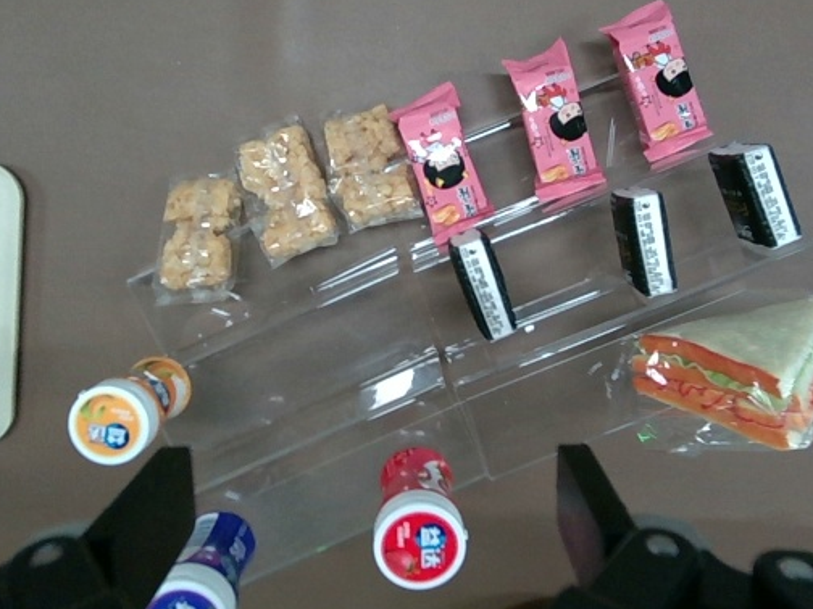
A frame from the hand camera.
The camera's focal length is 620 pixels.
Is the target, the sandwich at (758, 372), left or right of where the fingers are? right
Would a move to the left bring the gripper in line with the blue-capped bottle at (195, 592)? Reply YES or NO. YES
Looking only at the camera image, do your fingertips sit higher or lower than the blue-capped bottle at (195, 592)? higher
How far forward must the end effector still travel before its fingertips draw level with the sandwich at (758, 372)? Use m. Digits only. 0.185
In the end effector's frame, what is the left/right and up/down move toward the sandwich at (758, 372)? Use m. 0.197 right, 0.046 down
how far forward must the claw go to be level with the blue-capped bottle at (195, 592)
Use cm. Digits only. 18.3
